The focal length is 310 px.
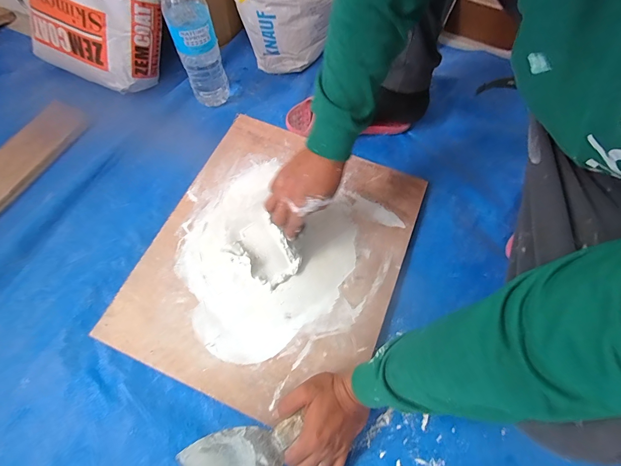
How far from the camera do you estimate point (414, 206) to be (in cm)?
60.6

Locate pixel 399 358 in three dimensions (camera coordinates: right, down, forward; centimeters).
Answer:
(10.2, 14.3, 36.0)

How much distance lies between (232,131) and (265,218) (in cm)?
21.4

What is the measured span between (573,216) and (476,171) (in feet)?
1.140

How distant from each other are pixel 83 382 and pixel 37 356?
0.091 meters

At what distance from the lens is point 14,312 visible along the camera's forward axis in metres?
0.524

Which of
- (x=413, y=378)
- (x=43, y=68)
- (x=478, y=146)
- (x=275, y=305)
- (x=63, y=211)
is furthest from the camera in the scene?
(x=43, y=68)

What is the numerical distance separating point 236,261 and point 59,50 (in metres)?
0.604

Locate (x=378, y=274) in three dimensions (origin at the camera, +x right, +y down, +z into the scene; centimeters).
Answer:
(11.8, 7.2, 54.8)

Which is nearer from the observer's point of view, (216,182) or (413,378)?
(413,378)

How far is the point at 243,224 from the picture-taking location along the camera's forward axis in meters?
0.574

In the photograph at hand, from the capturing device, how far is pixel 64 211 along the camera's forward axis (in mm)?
587

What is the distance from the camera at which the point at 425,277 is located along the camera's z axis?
56.3 centimetres

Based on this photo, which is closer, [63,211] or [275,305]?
[275,305]

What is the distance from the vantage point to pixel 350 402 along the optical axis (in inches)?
16.66

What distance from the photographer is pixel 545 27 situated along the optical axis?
23.5cm

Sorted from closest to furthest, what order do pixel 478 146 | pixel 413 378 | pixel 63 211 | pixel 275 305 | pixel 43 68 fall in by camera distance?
pixel 413 378, pixel 275 305, pixel 63 211, pixel 478 146, pixel 43 68

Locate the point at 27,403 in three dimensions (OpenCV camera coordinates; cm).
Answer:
(-42.2, 25.4, 46.9)

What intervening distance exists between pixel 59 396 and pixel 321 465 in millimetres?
401

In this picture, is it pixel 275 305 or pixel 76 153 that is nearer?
pixel 275 305

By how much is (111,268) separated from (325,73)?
47.8 centimetres

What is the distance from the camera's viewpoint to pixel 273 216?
19.19 inches

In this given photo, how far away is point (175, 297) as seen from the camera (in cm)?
52.2
